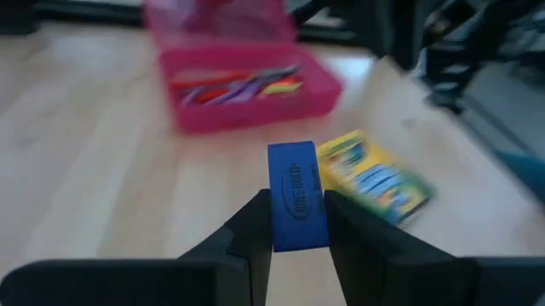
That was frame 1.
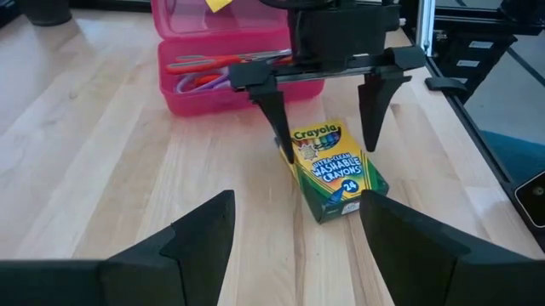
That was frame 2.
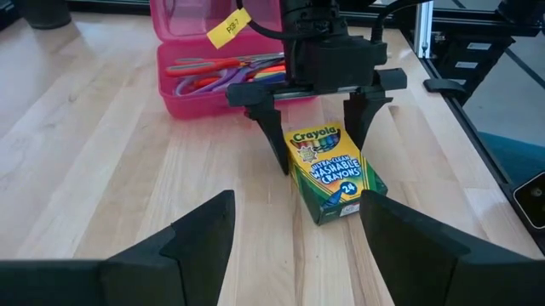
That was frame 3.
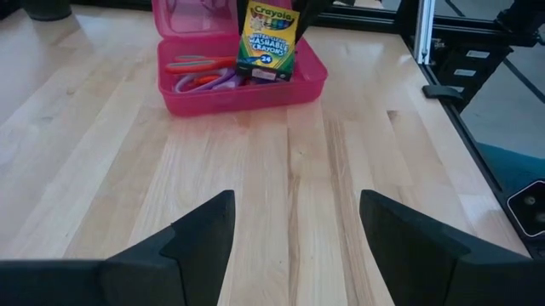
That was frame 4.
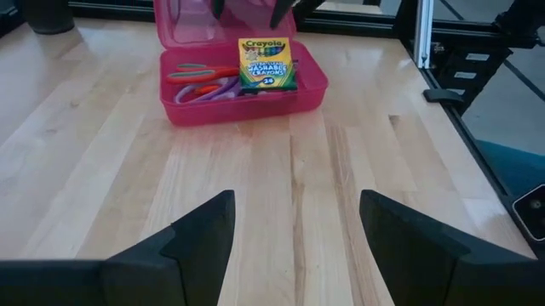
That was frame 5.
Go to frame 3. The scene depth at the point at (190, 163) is 30.0 centimeters.
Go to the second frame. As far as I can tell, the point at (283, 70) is 25.0 centimeters from the camera.
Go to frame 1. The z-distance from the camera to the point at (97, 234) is 20.3 centimeters.
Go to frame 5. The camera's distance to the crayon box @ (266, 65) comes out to 36.5 centimeters.
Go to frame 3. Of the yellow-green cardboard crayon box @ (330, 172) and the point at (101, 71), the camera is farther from the point at (101, 71).
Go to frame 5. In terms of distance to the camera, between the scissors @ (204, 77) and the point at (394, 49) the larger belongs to the point at (394, 49).
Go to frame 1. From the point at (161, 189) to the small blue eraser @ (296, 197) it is 17.1 centimeters.
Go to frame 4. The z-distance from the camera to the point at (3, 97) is 34.1 centimeters.
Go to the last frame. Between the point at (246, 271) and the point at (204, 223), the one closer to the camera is the point at (204, 223).
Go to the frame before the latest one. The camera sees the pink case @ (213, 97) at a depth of 32.9 centimeters.
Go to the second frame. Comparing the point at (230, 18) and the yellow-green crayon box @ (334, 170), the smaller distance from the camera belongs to the yellow-green crayon box @ (334, 170).
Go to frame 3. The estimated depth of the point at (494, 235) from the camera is 26.0 centimeters.
